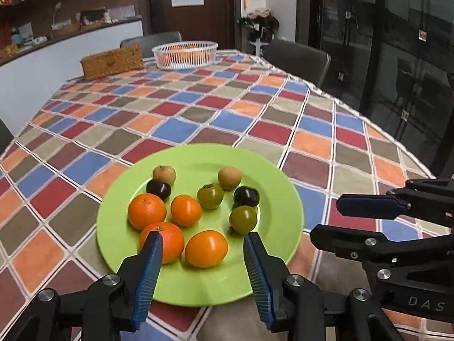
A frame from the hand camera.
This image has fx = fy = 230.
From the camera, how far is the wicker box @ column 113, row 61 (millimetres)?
It's roughly 783 mm from the lens.
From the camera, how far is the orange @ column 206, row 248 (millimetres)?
It's roughly 188 mm from the lens.
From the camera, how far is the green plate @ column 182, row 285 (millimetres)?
It's roughly 175 mm from the lens.
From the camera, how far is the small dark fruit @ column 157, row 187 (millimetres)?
It's roughly 252 mm from the lens.
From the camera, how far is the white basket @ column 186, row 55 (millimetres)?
It's roughly 767 mm from the lens.
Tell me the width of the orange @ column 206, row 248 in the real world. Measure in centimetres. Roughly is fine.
Something like 4 cm.
